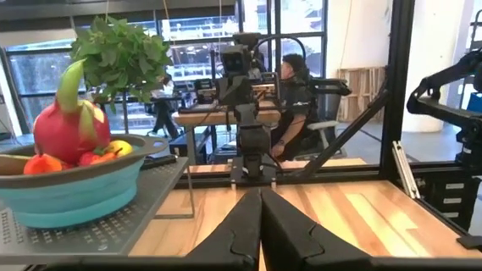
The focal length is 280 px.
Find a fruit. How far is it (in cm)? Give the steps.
Location: (71, 129)
Endpoints: (33, 131), (93, 106)
Size in pixels = sqrt((93 - 33)^2 + (131 - 106)^2) = 65 px
Physical size: about 7.6 cm
Depth = focal length * physical size / size in pixels = 280 * 7.6 / 65 = 32.7 cm
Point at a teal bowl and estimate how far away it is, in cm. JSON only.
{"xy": [56, 200], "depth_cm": 28.4}
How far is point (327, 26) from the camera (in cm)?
413.8
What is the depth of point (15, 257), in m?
0.281
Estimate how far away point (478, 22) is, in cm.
347.2
